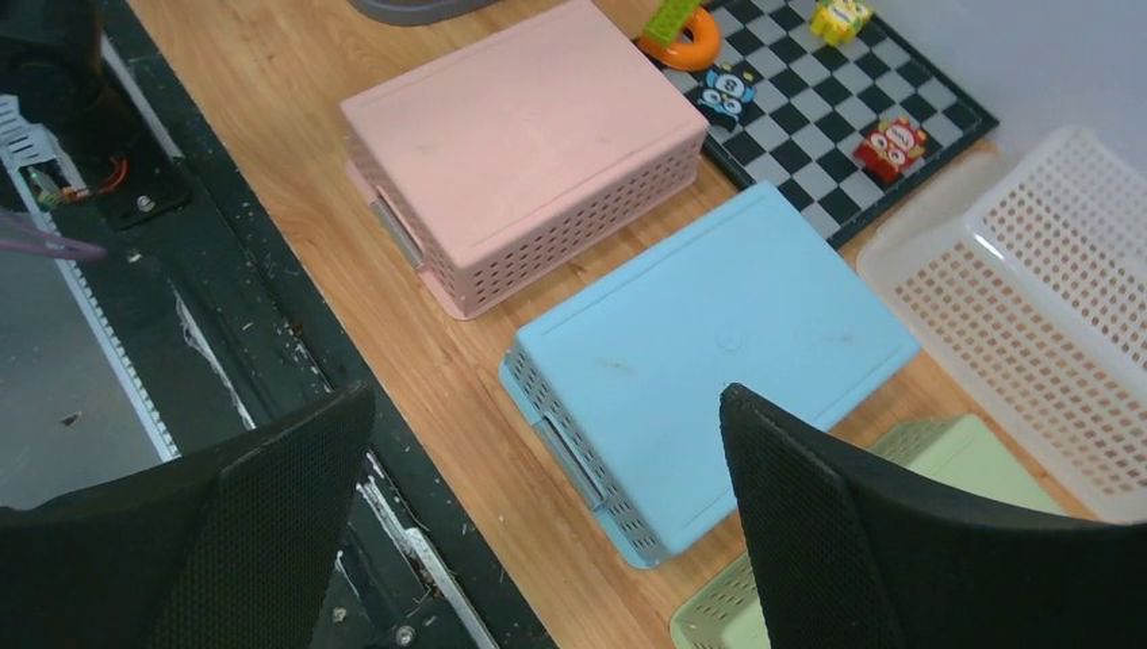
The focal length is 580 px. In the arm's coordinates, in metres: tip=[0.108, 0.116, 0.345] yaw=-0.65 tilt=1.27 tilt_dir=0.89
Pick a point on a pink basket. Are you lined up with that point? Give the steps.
Pink basket: at (528, 142)
Spot straight below the gripper: (508, 513)
Error right in the image ≈ 0.000 m
Error up in the image ≈ 0.293 m
Image right, in the arm's axes = (cos(yaw), sin(yaw)) = (cos(-0.65), sin(-0.65)) = (0.796, -0.605)
Image up, in the arm's axes = (-sin(yaw), cos(yaw)) = (0.605, 0.796)
Move = error right × image right + error up × image up = 0.000 × (0.796, -0.605) + 0.293 × (0.605, 0.796) = (0.177, 0.233) m
New position = tip + move = (0.108, 0.116) + (0.177, 0.233) = (0.285, 0.349) m
Distance to move = √(0.177² + 0.233²) = 0.293 m
Lined up (within 0.02 m)? 0.293 ≥ 0.02, so no
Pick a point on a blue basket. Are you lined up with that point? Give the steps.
Blue basket: at (739, 304)
Spot straight below the gripper: (508, 513)
Error right in the image ≈ 0.170 m
Error up in the image ≈ 0.151 m
Image right, in the arm's axes = (cos(yaw), sin(yaw)) = (cos(-0.65), sin(-0.65)) = (0.796, -0.605)
Image up, in the arm's axes = (-sin(yaw), cos(yaw)) = (0.605, 0.796)
Move = error right × image right + error up × image up = 0.170 × (0.796, -0.605) + 0.151 × (0.605, 0.796) = (0.227, 0.017) m
New position = tip + move = (0.108, 0.116) + (0.227, 0.017) = (0.335, 0.133) m
Distance to move = √(0.227² + 0.017²) = 0.228 m
Lined up (within 0.02 m)? 0.228 ≥ 0.02, so no
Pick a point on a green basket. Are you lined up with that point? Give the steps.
Green basket: at (950, 449)
Spot straight below the gripper: (508, 513)
Error right in the image ≈ 0.323 m
Error up in the image ≈ 0.042 m
Image right, in the arm's axes = (cos(yaw), sin(yaw)) = (cos(-0.65), sin(-0.65)) = (0.796, -0.605)
Image up, in the arm's axes = (-sin(yaw), cos(yaw)) = (0.605, 0.796)
Move = error right × image right + error up × image up = 0.323 × (0.796, -0.605) + 0.042 × (0.605, 0.796) = (0.283, -0.162) m
New position = tip + move = (0.108, 0.116) + (0.283, -0.162) = (0.391, -0.046) m
Distance to move = √(0.283² + (-0.162)²) = 0.326 m
Lined up (within 0.02 m)? 0.326 ≥ 0.02, so no
